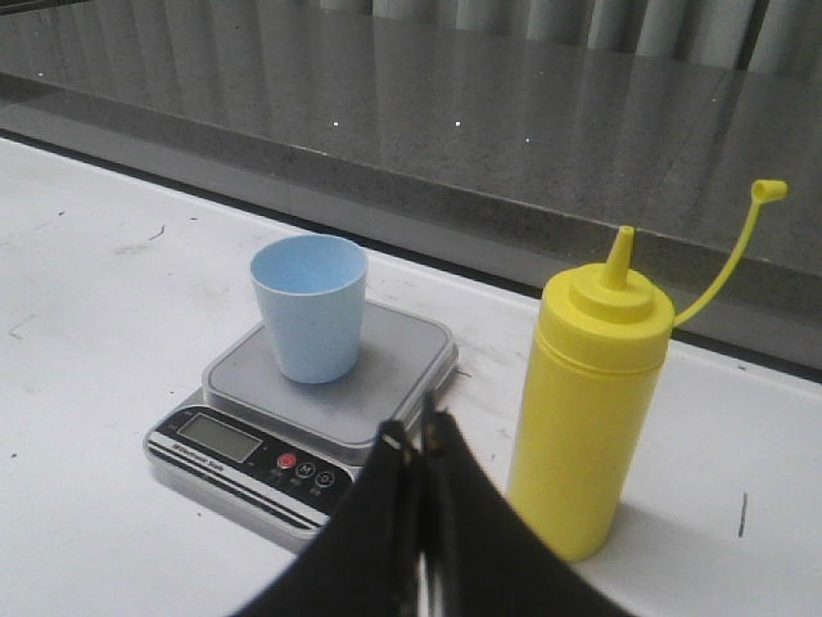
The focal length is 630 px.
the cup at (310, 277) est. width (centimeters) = 6.4
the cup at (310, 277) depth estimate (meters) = 0.432
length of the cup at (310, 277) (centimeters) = 9.9
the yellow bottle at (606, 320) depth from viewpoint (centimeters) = 28.7
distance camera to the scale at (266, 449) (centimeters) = 40.3
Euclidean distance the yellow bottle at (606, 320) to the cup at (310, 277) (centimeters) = 21.5
